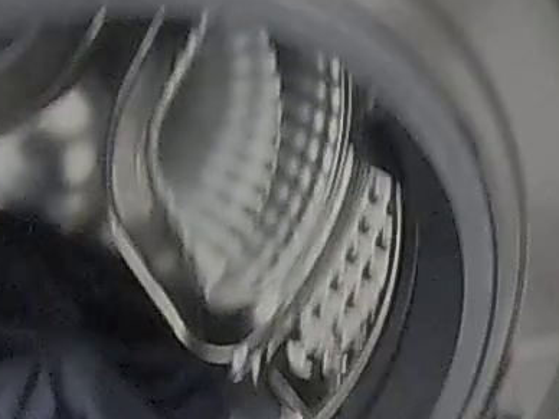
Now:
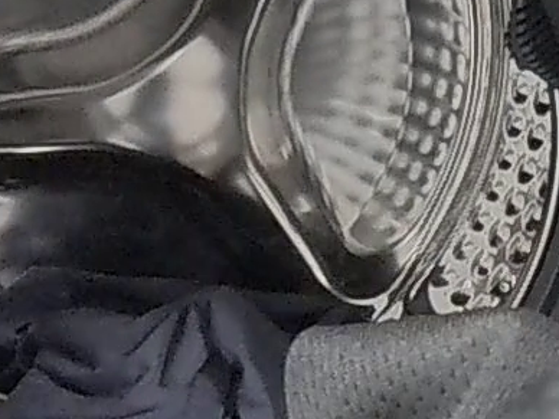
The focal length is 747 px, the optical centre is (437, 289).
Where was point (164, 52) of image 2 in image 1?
[38, 105]
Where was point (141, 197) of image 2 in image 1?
[4, 250]
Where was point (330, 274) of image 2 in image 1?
[188, 327]
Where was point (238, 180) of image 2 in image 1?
[102, 234]
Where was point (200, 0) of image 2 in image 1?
[76, 59]
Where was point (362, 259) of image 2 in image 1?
[221, 315]
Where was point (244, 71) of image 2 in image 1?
[112, 131]
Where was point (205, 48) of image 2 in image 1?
[78, 102]
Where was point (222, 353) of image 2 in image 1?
[70, 410]
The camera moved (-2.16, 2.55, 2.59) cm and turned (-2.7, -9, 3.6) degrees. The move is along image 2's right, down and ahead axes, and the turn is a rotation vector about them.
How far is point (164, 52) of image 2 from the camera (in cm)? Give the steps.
Same point in image 1: (38, 105)
Lens distortion: too large to triangulate
Estimated depth ~ 44.0 cm
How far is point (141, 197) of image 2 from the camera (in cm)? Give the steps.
Same point in image 1: (4, 250)
Lens distortion: too large to triangulate
Estimated depth ~ 48.3 cm
